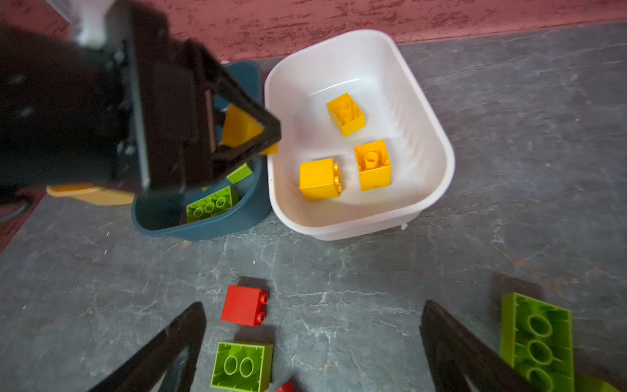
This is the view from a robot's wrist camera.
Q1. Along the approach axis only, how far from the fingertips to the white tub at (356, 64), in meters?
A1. 0.290 meters

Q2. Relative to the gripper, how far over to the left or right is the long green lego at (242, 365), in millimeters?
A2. left 58 millimeters

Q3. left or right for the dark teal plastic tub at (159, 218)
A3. left

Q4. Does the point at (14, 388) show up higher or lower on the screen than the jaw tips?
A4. lower

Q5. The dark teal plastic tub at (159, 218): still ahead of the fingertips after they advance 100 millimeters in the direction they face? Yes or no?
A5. yes

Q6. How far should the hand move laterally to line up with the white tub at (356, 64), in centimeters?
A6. right 7.0 centimeters

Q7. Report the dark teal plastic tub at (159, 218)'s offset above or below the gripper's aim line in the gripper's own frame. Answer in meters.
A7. down 0.064 meters

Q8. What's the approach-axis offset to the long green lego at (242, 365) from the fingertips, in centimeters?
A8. 4.9 centimeters

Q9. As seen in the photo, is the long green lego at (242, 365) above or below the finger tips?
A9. below

